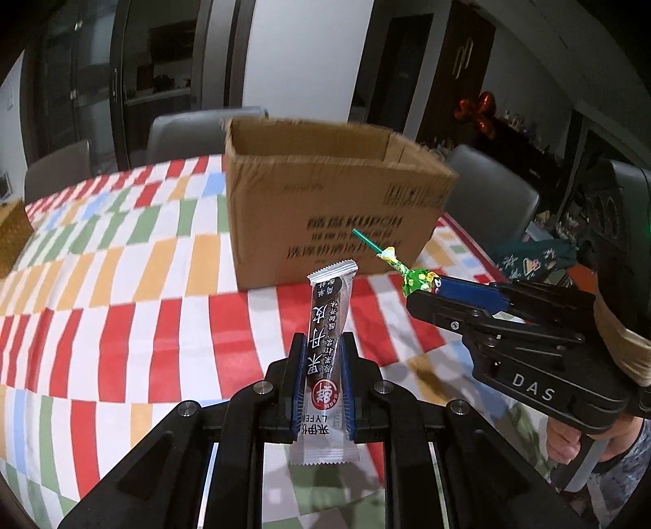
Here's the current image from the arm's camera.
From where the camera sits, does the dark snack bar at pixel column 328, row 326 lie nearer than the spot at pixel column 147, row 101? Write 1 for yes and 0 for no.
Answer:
1
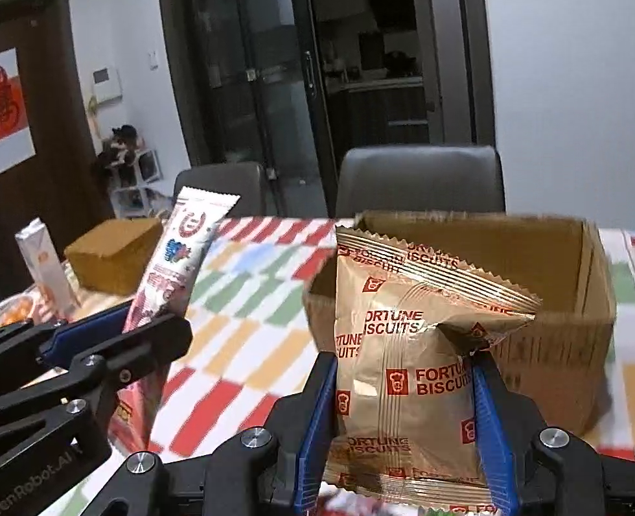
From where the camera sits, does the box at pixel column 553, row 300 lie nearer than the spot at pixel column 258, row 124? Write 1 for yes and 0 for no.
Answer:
1
